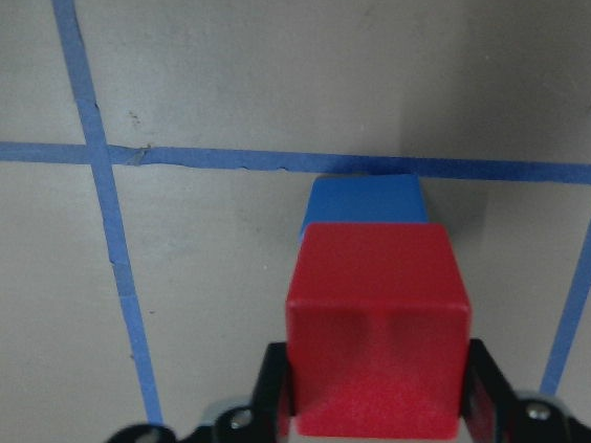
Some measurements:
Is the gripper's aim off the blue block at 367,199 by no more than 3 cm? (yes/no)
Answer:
No.
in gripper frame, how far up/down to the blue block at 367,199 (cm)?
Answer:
5.1 cm up.
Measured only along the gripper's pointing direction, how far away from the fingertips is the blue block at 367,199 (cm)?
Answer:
4.8 cm forward.
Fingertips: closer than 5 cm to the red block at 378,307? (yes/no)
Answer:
Yes.
